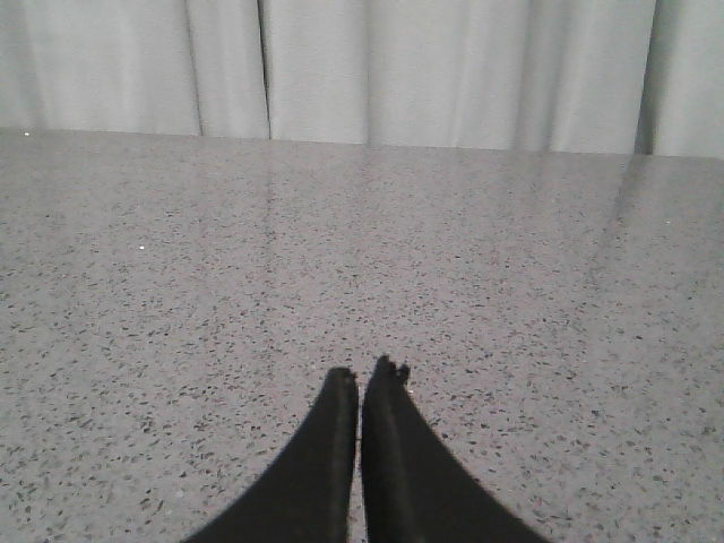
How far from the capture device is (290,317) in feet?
0.944

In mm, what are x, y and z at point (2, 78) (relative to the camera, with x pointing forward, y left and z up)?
(537, 344, 163)

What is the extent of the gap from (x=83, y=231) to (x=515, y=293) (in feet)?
0.912

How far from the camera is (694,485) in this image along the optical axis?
0.204 metres

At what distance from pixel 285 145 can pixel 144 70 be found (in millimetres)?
150

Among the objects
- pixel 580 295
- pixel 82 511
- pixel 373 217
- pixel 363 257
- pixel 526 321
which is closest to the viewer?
pixel 82 511

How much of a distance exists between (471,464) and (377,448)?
135 mm

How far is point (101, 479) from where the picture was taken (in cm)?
19.2

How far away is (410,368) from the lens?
0.253m

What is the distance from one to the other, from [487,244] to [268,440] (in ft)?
0.733

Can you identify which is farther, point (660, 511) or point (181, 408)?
point (181, 408)

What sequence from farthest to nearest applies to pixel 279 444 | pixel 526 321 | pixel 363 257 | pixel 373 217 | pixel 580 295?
1. pixel 373 217
2. pixel 363 257
3. pixel 580 295
4. pixel 526 321
5. pixel 279 444

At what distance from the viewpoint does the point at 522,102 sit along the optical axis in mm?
594

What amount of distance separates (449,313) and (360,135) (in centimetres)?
33.3

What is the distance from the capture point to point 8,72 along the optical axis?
53.6 centimetres

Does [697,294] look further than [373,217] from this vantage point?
No

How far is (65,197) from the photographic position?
0.419 m

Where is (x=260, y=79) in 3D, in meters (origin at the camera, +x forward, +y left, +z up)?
(0.560, 0.102, 0.169)

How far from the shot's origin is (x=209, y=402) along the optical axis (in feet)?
0.750

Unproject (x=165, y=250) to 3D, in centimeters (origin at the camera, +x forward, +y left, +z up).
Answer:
(34.9, 12.3, -0.1)

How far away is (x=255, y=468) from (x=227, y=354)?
0.069 meters

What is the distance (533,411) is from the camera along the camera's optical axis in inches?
9.22

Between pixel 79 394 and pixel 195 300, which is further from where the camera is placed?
pixel 195 300
